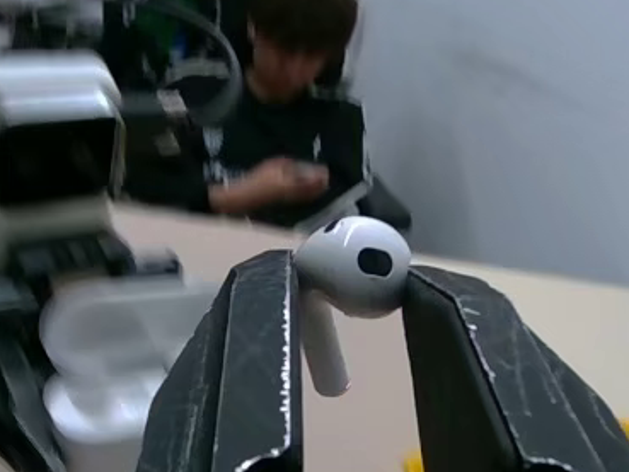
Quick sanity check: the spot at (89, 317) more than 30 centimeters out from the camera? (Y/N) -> N
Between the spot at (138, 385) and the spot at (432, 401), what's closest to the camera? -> spot at (432, 401)
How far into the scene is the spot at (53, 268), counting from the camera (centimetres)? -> 21.5
